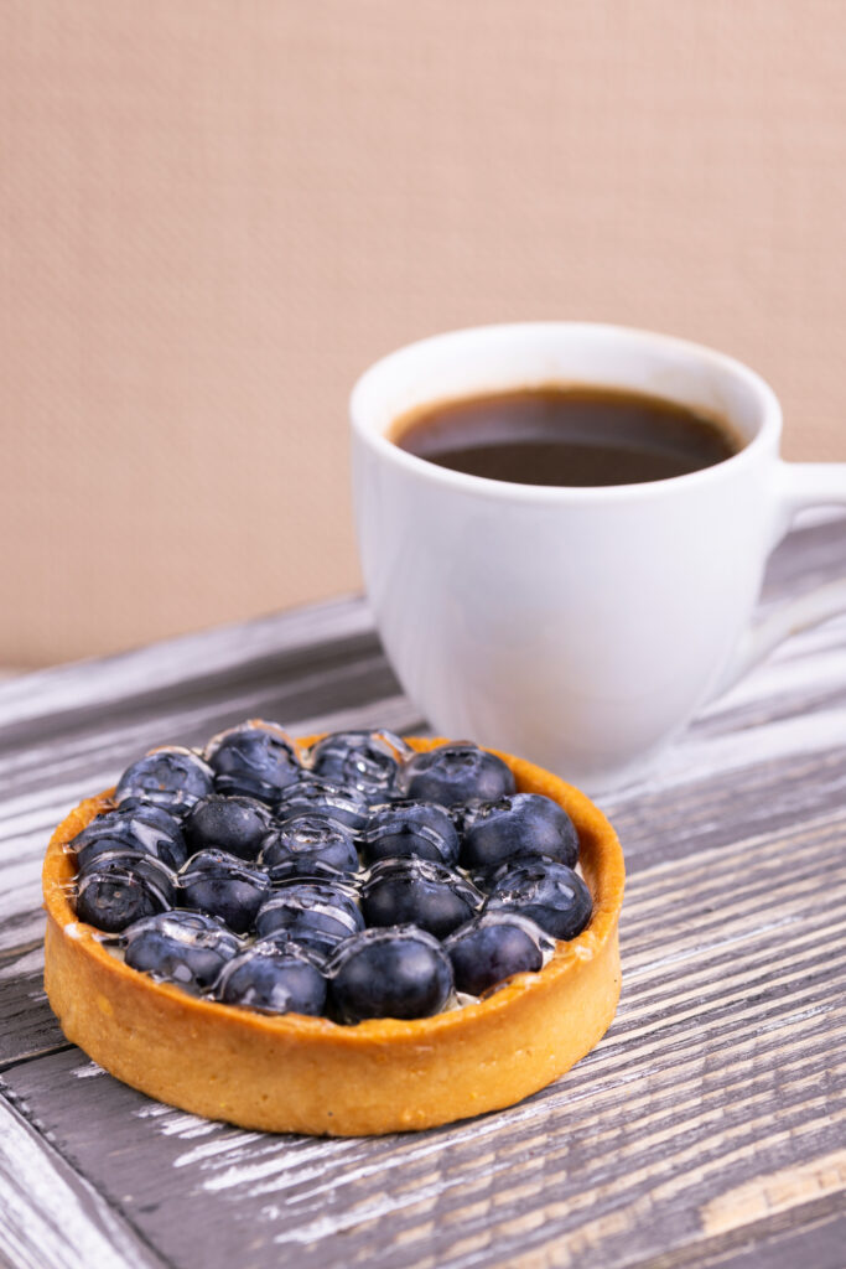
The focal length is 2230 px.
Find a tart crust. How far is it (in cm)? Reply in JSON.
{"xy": [322, 1047], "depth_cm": 30.0}
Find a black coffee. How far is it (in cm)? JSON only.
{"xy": [567, 438], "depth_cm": 39.9}
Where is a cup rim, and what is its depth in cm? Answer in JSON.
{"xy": [566, 492], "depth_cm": 35.3}
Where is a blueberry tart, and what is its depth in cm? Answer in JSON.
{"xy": [332, 928], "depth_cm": 31.0}
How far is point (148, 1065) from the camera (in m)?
0.311
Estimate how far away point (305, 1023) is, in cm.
30.1
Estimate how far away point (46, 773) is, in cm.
39.7
